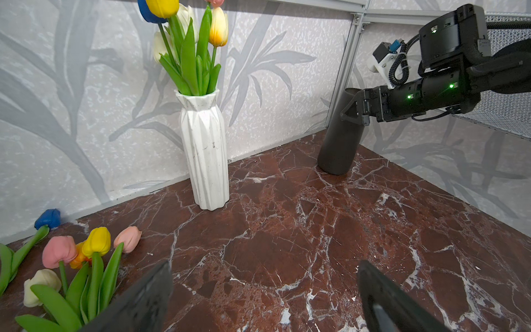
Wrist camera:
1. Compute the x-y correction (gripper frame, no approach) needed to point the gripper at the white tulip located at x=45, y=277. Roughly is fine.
left 0.32 m, down 0.17 m
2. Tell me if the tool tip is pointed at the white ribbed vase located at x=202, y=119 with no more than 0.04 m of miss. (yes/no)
no
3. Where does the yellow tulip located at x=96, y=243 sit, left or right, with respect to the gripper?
left
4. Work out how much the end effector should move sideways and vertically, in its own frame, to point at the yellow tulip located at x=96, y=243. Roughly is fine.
left 0.27 m, down 0.15 m
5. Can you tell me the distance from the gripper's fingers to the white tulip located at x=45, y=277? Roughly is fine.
0.38 m
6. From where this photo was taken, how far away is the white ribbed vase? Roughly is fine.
0.31 m
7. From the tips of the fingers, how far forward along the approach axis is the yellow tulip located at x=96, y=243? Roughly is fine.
0.16 m
